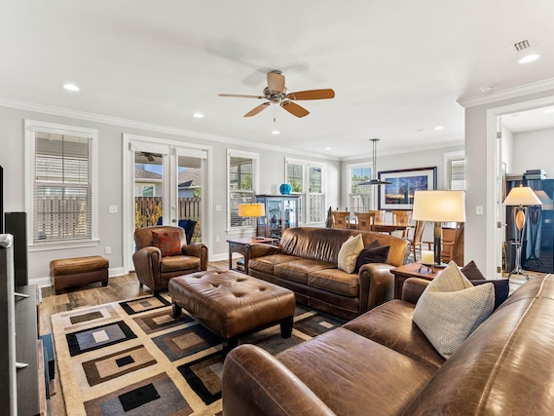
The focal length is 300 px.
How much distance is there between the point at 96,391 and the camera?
1.81 m

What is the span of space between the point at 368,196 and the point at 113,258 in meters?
6.46

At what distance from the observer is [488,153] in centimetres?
381

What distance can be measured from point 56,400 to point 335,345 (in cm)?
170

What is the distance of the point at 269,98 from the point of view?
124 inches

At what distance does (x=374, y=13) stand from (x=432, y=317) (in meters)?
2.05

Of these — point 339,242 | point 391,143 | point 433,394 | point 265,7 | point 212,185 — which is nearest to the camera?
point 433,394

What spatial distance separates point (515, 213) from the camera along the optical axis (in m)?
4.67

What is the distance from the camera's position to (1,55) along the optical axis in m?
2.61

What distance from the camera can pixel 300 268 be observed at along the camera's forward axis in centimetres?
335

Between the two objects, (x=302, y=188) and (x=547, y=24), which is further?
(x=302, y=188)

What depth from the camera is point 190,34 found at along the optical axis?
7.78ft

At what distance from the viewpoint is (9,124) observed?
3.77 metres

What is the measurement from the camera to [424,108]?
4.43 metres

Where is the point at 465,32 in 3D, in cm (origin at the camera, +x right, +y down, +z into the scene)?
(150, -140, 242)

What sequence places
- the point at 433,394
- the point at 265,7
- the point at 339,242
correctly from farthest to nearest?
the point at 339,242 > the point at 265,7 > the point at 433,394

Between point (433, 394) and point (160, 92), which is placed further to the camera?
point (160, 92)

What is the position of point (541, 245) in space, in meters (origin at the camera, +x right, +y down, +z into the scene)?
(4.08, 0.59, 4.76)

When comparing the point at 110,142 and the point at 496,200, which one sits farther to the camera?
the point at 110,142

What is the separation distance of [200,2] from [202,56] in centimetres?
75

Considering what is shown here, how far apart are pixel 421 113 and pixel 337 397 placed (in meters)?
4.60

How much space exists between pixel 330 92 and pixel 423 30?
32.9 inches

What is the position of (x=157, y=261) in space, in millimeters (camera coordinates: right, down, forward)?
(-1506, 671, 3631)
